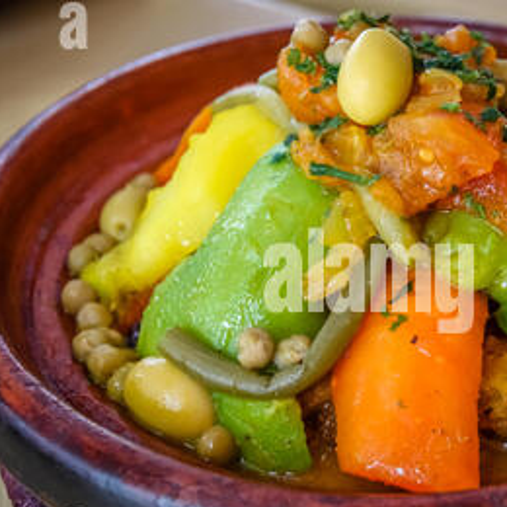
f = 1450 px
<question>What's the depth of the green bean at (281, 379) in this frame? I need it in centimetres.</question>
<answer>About 39.7 centimeters</answer>
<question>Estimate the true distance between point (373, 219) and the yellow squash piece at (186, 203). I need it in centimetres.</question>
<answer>About 7.3 centimeters</answer>
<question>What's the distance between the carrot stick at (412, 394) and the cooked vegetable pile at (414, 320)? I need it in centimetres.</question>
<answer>About 2.1 centimeters</answer>
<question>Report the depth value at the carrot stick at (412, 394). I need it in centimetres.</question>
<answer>About 39.0 centimeters</answer>
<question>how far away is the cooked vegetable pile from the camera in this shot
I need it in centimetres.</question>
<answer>About 39.6 centimeters</answer>
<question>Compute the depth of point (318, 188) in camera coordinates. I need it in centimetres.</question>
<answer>About 40.5 centimeters</answer>
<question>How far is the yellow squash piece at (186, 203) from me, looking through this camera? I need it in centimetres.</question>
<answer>About 44.1 centimeters</answer>
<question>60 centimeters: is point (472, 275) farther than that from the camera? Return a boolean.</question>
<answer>False</answer>
